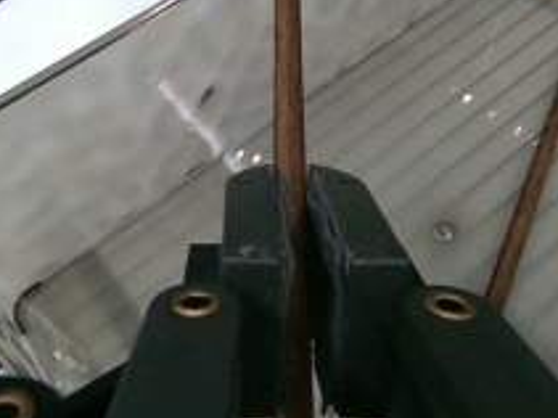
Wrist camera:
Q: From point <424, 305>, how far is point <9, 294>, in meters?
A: 0.156m.
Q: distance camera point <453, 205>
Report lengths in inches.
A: 7.8in.
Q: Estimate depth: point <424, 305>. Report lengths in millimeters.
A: 71mm.
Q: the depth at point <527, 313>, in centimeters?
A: 17.9cm.
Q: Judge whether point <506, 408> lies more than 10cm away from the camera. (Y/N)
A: N.
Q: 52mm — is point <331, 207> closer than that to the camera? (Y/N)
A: N.
